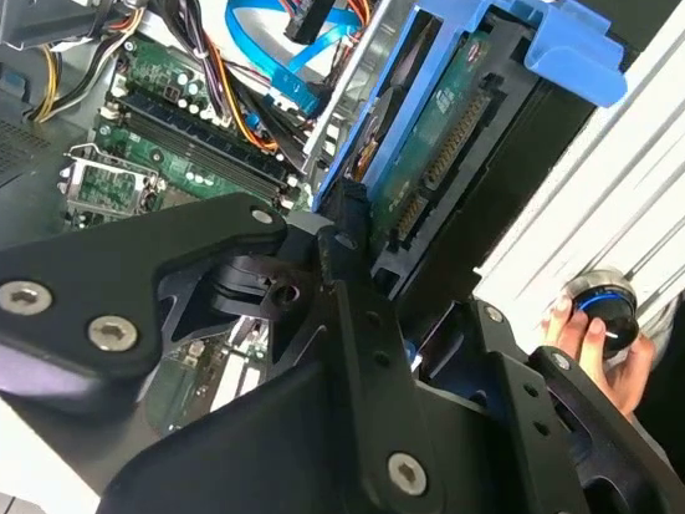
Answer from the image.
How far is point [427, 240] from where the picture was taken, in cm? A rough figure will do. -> roughly 11 centimeters
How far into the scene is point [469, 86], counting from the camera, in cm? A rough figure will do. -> roughly 11 centimeters
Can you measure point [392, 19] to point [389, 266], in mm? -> roughly 155 millimeters
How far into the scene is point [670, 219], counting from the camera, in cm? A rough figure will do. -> roughly 43 centimeters
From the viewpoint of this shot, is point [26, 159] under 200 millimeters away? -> no
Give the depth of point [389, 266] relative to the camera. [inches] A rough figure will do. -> roughly 5 inches
